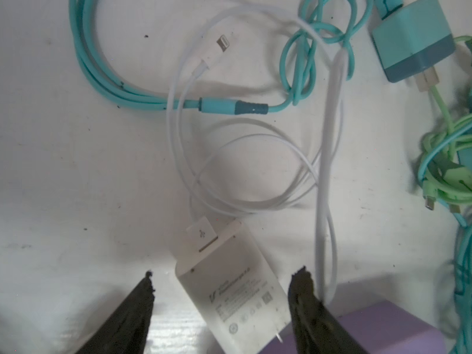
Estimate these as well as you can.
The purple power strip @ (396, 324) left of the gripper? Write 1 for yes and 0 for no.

0

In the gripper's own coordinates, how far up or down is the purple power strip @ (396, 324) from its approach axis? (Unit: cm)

The gripper should go 6.1 centimetres down.

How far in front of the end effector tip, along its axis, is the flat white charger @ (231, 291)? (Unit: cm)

Estimated 1.0 centimetres.

